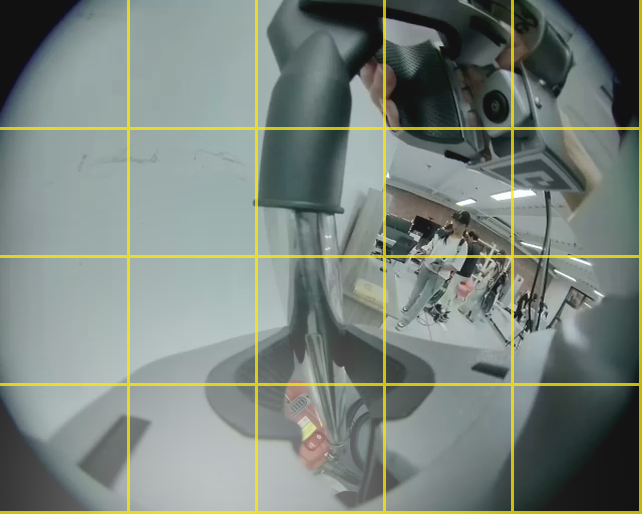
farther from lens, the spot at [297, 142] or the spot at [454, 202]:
spot at [454, 202]
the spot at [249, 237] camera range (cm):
28.0
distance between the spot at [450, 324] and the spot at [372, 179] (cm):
439.7
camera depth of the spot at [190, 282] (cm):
19.6
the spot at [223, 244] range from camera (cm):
23.2
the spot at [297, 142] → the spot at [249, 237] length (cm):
25.1
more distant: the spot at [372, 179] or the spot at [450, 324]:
spot at [450, 324]
